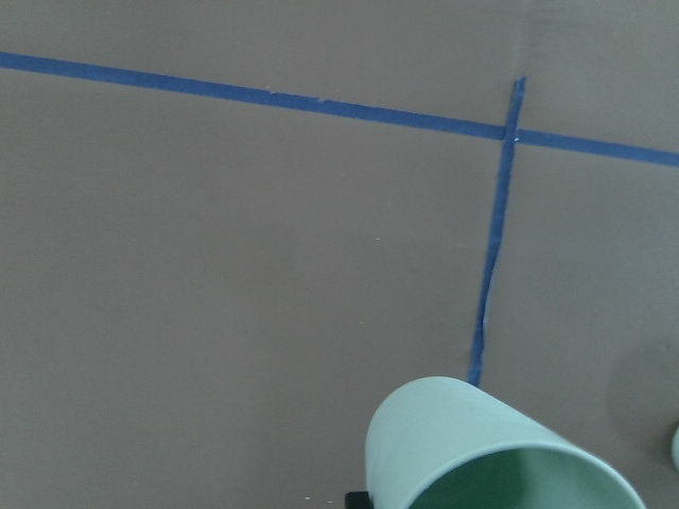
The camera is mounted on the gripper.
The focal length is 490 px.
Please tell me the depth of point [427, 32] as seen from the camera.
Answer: It's about 13 in away.
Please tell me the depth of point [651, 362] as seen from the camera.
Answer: It's about 14 in away.
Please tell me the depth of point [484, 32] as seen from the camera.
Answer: It's about 13 in away.
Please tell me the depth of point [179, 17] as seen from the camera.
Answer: It's about 13 in away.
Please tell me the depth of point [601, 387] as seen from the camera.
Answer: It's about 14 in away.
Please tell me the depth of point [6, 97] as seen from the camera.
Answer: It's about 12 in away.
